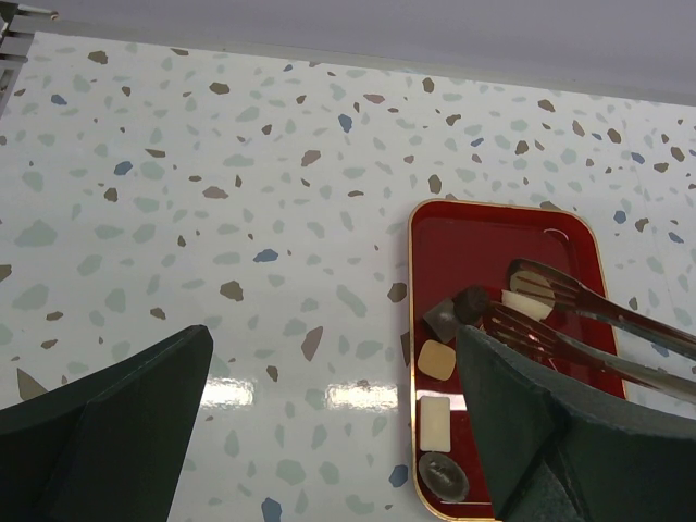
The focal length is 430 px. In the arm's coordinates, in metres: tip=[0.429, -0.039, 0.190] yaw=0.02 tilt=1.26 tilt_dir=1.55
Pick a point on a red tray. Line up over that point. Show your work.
Red tray: pixel (477, 234)
Spot straight below the gripper: (315, 395)
Gap right in the image ≈ 0.140 m
Gap up in the image ≈ 0.138 m
Image right, in the arm's axes = (cos(yaw), sin(yaw)) = (cos(0.02), sin(0.02)) = (1.000, 0.020)
Image up, in the arm's axes = (-sin(yaw), cos(yaw)) = (-0.020, 1.000)
Move = gap right · image right + gap up · image up = 0.140 · (1.000, 0.020) + 0.138 · (-0.020, 1.000) = (0.137, 0.141) m
Goal = tip + move = (0.429, -0.039) + (0.137, 0.141) = (0.566, 0.102) m
Length of the move = √(0.137² + 0.141²) = 0.197 m
Lined up already (within 0.02 m)? 0.197 ≥ 0.02, so no
